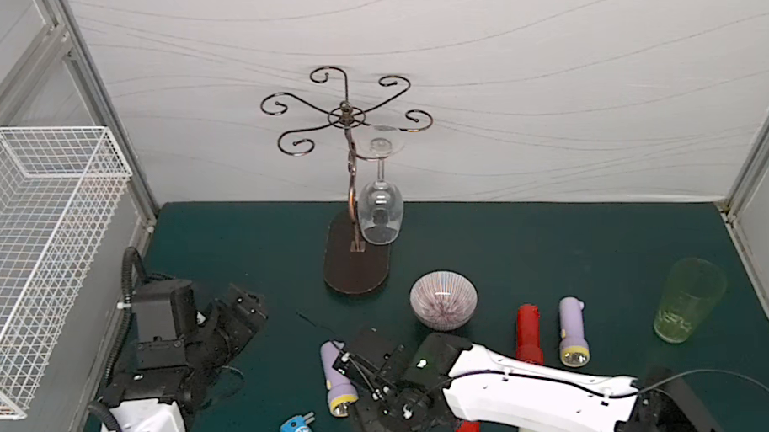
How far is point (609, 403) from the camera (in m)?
0.526
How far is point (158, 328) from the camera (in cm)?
63.7
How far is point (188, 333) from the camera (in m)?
0.666
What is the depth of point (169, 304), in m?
0.635
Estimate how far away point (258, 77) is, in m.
1.052
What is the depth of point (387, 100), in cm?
94.3
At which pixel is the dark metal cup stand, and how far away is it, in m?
(353, 120), 0.919 m
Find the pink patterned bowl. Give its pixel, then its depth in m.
(445, 296), 1.074 m
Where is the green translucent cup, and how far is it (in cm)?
(696, 282), 98.4 cm
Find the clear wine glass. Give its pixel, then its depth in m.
(379, 208), 0.950 m
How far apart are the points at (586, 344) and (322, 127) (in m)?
0.540
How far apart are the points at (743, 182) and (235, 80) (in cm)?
97.6
